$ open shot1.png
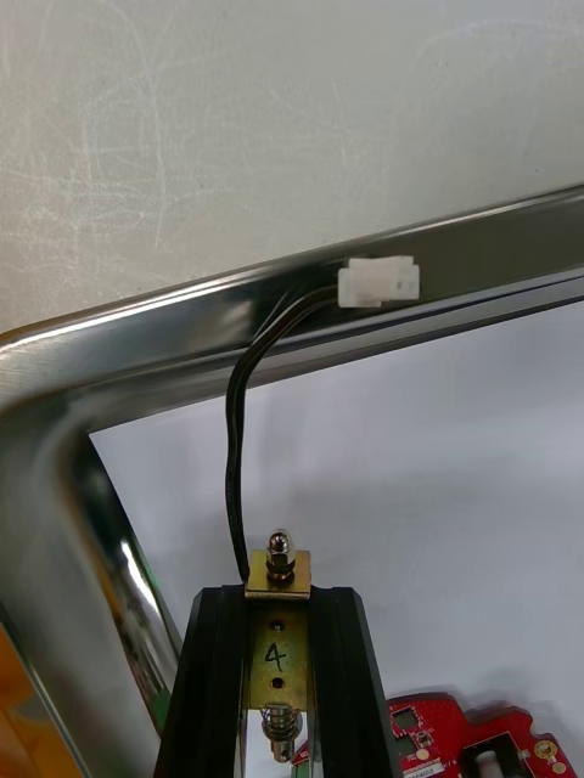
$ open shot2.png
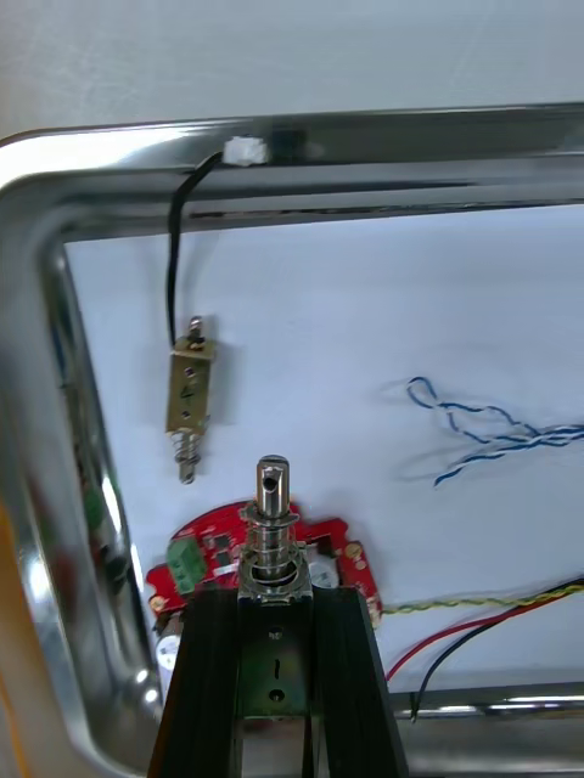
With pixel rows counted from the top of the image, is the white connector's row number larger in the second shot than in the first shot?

no

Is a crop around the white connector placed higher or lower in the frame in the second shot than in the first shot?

higher

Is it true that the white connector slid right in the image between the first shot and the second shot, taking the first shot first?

no

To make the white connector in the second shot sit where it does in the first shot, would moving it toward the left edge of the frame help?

no

